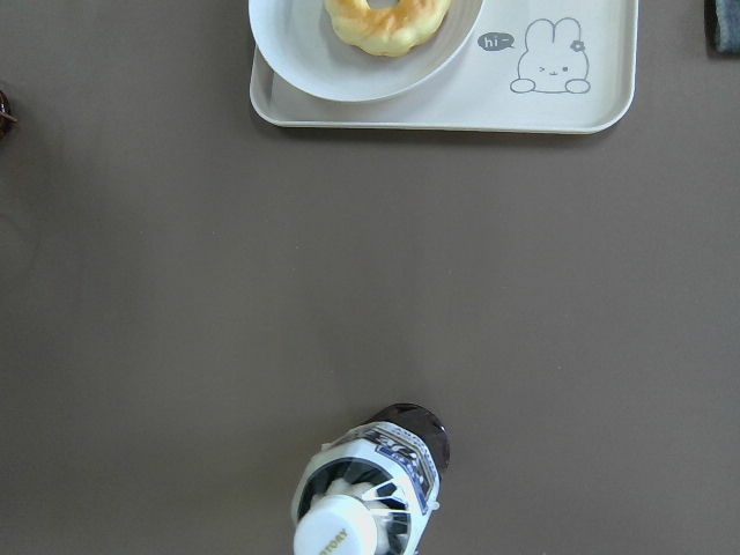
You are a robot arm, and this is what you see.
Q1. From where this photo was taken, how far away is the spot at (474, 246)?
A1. Roughly 16.1 inches

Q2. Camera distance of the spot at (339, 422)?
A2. Roughly 16.2 inches

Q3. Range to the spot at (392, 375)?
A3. Roughly 16.1 inches

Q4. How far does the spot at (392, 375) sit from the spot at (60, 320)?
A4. Roughly 11.8 inches

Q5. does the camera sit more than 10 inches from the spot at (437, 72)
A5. Yes

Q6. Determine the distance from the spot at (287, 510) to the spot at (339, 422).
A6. Roughly 3.1 inches

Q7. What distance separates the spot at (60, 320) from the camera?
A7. Roughly 18.6 inches

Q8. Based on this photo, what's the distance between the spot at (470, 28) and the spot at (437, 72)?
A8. Roughly 1.7 inches

